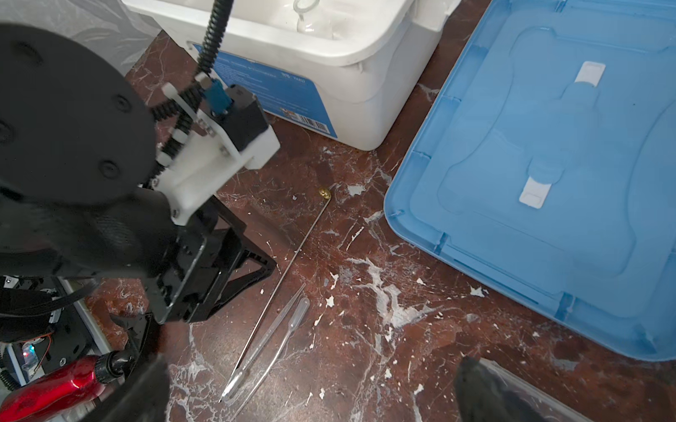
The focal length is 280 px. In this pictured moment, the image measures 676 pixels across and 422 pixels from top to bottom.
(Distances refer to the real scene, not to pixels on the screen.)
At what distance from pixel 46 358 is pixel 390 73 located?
0.551m

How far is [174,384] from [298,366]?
156 millimetres

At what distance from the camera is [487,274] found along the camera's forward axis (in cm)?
28.1

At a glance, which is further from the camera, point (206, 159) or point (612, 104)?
point (612, 104)

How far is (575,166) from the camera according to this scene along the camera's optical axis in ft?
0.974

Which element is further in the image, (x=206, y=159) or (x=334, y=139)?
(x=334, y=139)

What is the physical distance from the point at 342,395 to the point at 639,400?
0.228 metres

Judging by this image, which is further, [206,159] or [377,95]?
[377,95]

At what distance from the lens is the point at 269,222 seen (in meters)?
0.355

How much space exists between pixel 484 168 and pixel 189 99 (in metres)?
0.286

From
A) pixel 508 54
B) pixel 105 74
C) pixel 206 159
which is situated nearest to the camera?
pixel 105 74

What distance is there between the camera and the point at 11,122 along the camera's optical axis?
71 mm

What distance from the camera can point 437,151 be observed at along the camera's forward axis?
1.085ft

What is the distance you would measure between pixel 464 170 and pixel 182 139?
0.902 ft

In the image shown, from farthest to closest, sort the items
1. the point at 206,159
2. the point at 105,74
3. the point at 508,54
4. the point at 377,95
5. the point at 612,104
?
the point at 508,54 → the point at 612,104 → the point at 377,95 → the point at 206,159 → the point at 105,74

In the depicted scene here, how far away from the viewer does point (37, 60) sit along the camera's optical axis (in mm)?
80

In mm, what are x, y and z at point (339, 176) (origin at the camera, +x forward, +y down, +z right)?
(355, -41, 0)

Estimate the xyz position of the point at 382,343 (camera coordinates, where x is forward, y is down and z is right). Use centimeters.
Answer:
(28.7, 12.1, 4.2)

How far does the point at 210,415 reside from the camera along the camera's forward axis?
0.297m

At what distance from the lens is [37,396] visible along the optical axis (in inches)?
11.54

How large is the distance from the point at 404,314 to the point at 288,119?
0.881ft

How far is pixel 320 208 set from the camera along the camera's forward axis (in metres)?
0.346

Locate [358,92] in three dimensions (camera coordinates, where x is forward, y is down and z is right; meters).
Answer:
(0.241, -0.094, 0.016)
